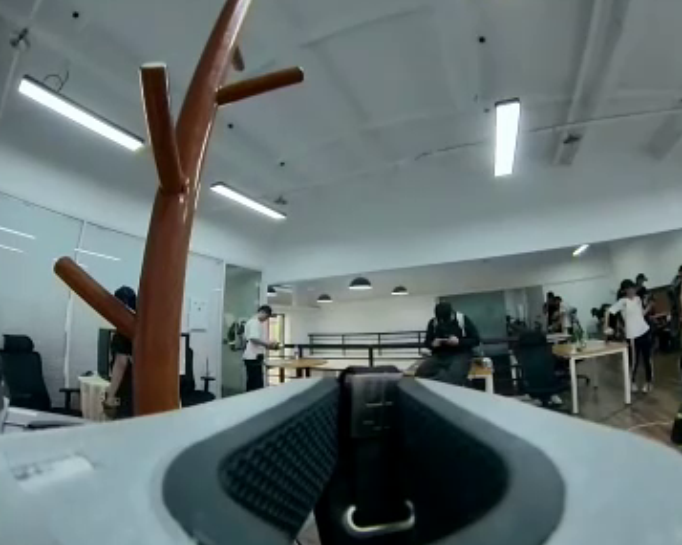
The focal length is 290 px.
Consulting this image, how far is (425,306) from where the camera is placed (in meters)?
5.75

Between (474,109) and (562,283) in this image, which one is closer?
(474,109)

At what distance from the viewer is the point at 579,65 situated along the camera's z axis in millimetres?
1860

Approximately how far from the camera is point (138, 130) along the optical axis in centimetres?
307.0

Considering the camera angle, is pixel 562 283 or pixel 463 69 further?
pixel 562 283

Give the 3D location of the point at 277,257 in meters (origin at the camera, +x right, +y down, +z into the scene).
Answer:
(-1.207, -0.280, 5.501)

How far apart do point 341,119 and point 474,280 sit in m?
4.15

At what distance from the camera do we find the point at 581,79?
75.19 inches

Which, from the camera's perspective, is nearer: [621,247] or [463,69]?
[463,69]

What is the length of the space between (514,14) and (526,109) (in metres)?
1.32

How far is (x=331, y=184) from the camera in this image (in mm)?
4706

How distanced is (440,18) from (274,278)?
188.95 inches

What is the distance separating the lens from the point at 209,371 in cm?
405.8

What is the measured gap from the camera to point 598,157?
3147mm

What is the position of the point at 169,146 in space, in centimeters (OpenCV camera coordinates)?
(-11.8, -8.1, 17.0)

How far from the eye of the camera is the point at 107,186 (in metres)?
2.99

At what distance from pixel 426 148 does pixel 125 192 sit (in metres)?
4.02
